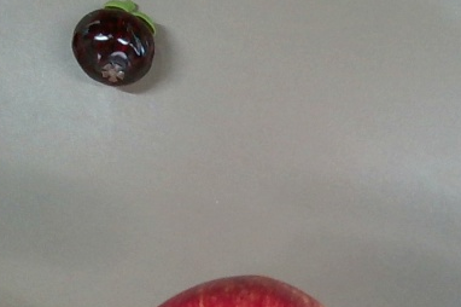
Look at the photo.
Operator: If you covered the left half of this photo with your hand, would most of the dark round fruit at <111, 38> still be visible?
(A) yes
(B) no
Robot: B
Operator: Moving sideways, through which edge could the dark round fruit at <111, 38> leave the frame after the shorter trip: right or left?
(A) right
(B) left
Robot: B
